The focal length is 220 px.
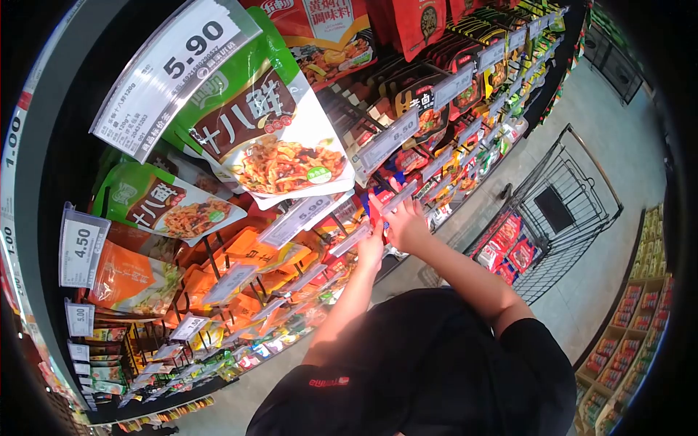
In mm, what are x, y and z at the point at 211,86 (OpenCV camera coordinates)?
(-104, -111, 133)

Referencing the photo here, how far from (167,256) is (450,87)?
0.538 m

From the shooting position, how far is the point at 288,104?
0.161m

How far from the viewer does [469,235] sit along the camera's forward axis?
1333 millimetres

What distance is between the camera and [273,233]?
0.257 metres

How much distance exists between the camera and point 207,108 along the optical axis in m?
0.152

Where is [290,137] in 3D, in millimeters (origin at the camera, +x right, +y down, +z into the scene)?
(-45, -77, 186)

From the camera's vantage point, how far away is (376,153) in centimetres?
26.4

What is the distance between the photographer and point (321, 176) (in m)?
0.218

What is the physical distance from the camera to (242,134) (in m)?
0.181

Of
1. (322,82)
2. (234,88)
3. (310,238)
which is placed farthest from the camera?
(310,238)

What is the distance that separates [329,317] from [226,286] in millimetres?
262

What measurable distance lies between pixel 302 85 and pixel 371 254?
39.3 centimetres

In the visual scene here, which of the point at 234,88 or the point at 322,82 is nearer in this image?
the point at 234,88

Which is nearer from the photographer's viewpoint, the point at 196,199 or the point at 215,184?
the point at 196,199

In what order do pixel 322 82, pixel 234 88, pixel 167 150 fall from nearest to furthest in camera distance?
pixel 234 88 → pixel 167 150 → pixel 322 82

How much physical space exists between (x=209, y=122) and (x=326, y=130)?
4.33 inches

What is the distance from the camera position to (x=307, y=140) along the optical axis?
0.188 meters

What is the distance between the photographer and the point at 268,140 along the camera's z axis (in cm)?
18.9

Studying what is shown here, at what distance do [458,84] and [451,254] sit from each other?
0.304 meters

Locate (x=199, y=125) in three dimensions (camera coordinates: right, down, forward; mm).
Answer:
(-132, -92, 165)

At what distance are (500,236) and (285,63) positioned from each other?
1122 mm

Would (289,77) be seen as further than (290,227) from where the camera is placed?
No
